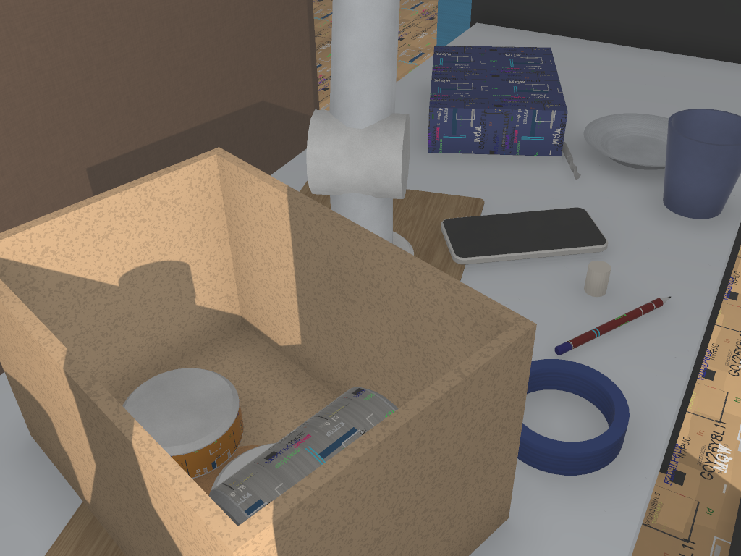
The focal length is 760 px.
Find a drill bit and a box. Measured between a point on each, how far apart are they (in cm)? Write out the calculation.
Drill bit: at (570, 161), depth ≈ 91.0 cm
Box: at (496, 101), depth ≈ 92.1 cm
Offset in the image plane ≈ 11.4 cm
Depth offset = 92.1 − 91.0 = 1.1 cm
Straight-line distance = √(offset in the image plane² + depth offset²) = √(11.4² + 1.1²) = 11.5 cm
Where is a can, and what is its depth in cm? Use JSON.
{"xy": [190, 417], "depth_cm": 53.6}
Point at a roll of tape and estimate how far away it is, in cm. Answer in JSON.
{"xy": [582, 452], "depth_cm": 53.0}
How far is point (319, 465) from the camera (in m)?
0.408
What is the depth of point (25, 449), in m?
0.572
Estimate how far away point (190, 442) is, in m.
0.517
